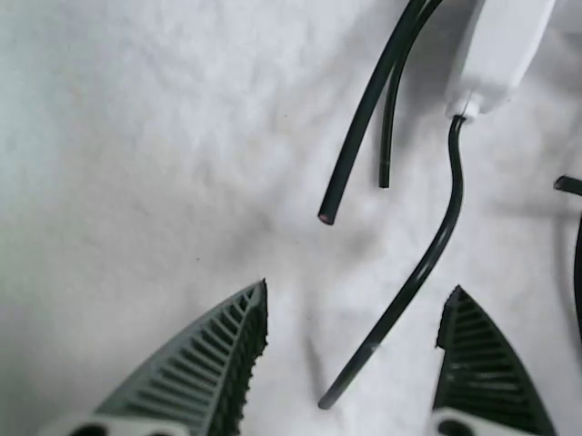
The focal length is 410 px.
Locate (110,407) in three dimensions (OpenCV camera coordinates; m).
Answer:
(-0.034, 0.035, 0.077)

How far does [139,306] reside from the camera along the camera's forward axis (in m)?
0.162

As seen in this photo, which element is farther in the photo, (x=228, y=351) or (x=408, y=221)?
(x=408, y=221)

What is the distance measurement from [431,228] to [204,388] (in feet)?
0.334

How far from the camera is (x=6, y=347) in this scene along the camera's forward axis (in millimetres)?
167

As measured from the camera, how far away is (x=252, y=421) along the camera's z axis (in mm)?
159

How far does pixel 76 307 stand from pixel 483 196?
0.529 feet

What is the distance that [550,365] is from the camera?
0.149 m

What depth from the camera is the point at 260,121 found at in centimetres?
15.5

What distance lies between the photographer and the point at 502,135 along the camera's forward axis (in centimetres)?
14.8

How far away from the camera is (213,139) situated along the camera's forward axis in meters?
0.157

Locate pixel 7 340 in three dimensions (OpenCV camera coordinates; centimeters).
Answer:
(-11.5, 5.0, 16.7)

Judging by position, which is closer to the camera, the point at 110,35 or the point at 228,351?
the point at 228,351

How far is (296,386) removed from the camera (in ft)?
0.515

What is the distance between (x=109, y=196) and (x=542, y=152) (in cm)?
16.2

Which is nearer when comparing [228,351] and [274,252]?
[228,351]

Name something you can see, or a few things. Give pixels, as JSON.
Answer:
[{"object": "black cable", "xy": [409, 282]}]

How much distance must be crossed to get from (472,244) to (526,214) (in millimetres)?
21
